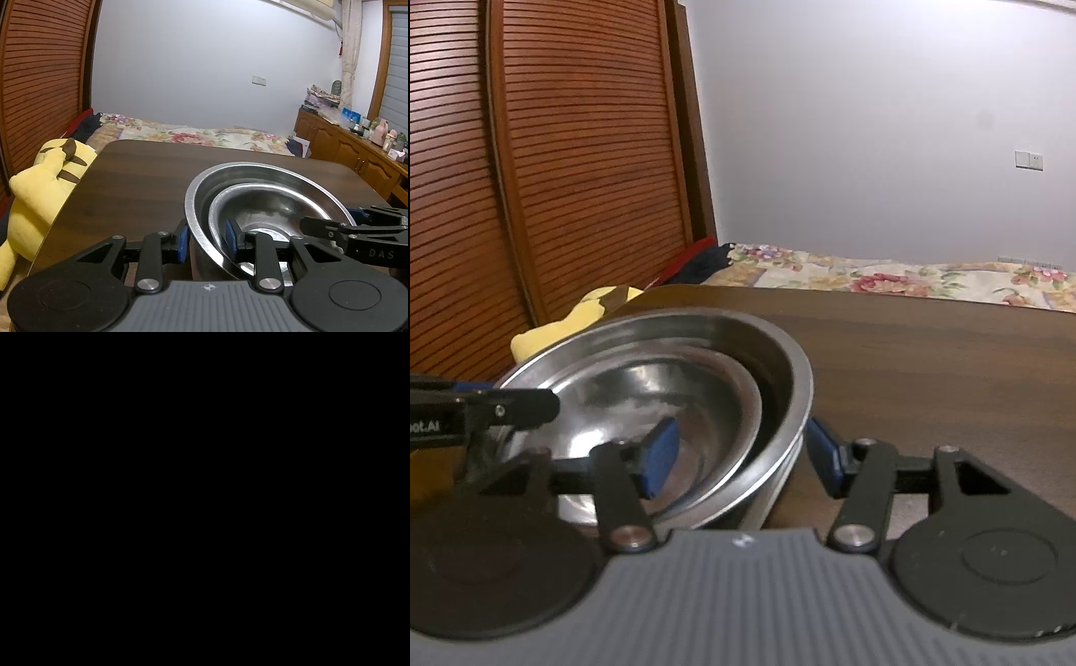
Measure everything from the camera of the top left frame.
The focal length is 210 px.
Query: The cluttered wooden sideboard near (361, 155) is further than the dark wooden table near (142, 183) by how much? [centimeters]
Result: 94.3cm
Query: Which one is farther, camera-wise: the smaller steel bowl near (265, 205) or the yellow plush toy near (42, 189)?
Result: the yellow plush toy
Query: distance camera the large steel bowl near (278, 178)
[centimeters]
Result: 22.9cm
Query: If I'm looking through this camera, how far away is the spot at (78, 68)? [centimeters]
Result: 92.1cm
